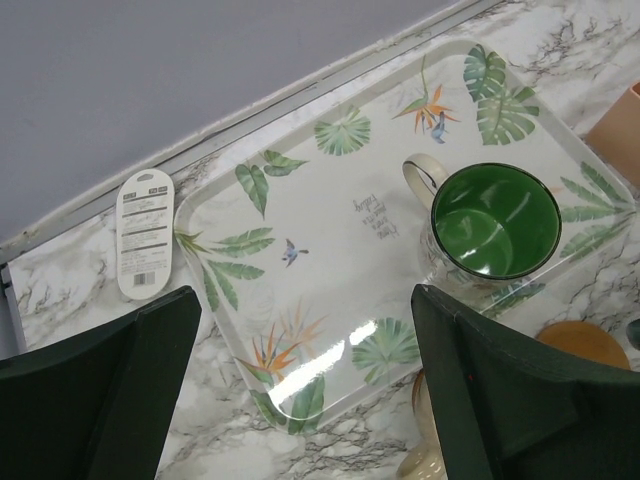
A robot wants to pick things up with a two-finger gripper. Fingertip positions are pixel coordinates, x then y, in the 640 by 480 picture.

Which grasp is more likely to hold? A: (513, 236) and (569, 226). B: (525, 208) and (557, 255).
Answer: A

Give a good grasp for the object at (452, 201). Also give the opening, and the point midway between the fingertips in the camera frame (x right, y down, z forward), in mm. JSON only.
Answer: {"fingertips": [[492, 304], [493, 264]], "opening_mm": 34, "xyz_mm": [143, 33, 330]}

